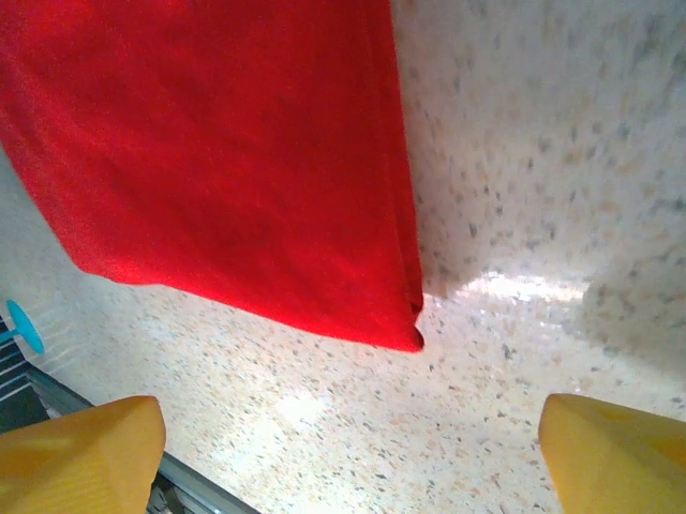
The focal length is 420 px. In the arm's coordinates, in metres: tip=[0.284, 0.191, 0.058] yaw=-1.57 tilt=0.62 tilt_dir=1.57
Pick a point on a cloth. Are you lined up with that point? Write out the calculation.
Cloth: at (206, 149)
Spot straight below the gripper: (442, 316)
Gap right in the picture ≈ -0.070 m
Gap up in the picture ≈ 0.048 m
Picture right, in the arm's axes = (cos(yaw), sin(yaw)) = (cos(-1.57), sin(-1.57)) = (0.001, -1.000)
Picture up, in the arm's axes = (-sin(yaw), cos(yaw)) = (1.000, 0.001)
Move = gap right * picture right + gap up * picture up = -0.070 * (0.001, -1.000) + 0.048 * (1.000, 0.001) = (0.048, 0.070) m
New position = tip + move = (0.284, 0.191) + (0.048, 0.070) = (0.332, 0.261) m
Distance to move = sqrt(0.048^2 + 0.070^2) = 0.085 m
Lined up (within 0.02 m)? 0.085 >= 0.02, so no
